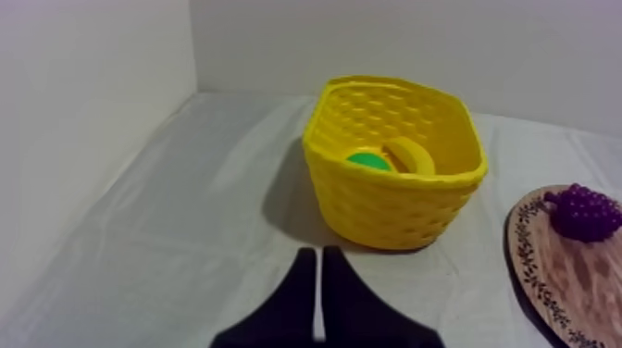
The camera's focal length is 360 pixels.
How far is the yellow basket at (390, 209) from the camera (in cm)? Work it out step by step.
Physical size ≈ 16.6 cm
Edge pixels: (303, 140), (476, 188)
Apparent size = sqrt((476 - 303)^2 + (188 - 140)^2) = 180 px
Depth = focal length * physical size / apparent size = 360 * 16.6 / 180 = 33.2 cm
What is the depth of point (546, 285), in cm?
30.0
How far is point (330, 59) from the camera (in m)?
0.645
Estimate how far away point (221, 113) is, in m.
0.636
